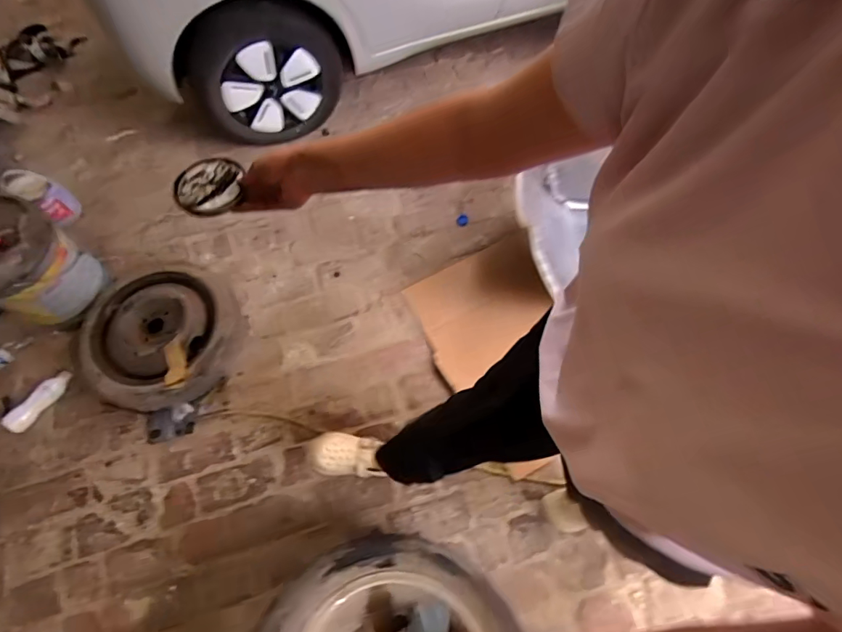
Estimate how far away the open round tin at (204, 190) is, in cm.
61.1
